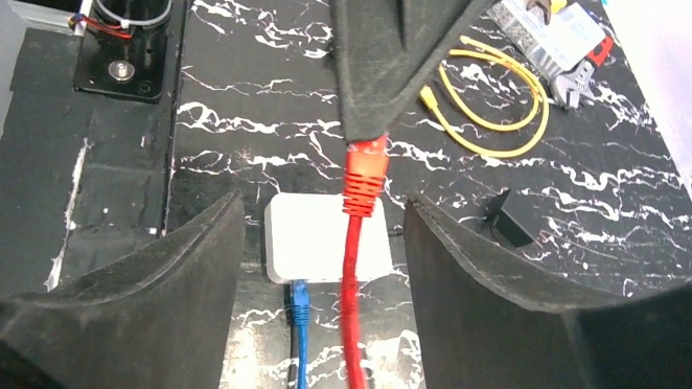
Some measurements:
tool tip to the pale switch box located at (301, 243) along axis - 89 millimetres
left or right the pale switch box located at (301, 243) - left
